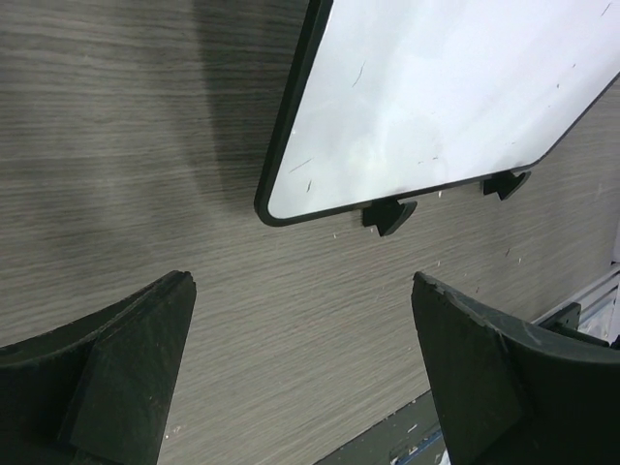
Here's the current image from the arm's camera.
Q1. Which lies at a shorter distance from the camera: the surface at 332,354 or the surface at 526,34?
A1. surface at 526,34

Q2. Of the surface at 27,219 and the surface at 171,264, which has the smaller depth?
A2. surface at 27,219

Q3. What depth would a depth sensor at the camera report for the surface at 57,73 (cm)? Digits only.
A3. 14.6

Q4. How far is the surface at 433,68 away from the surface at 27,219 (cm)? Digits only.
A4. 18.1

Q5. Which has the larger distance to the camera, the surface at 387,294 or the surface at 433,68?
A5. surface at 387,294

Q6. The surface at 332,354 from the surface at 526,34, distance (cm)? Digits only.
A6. 22.2

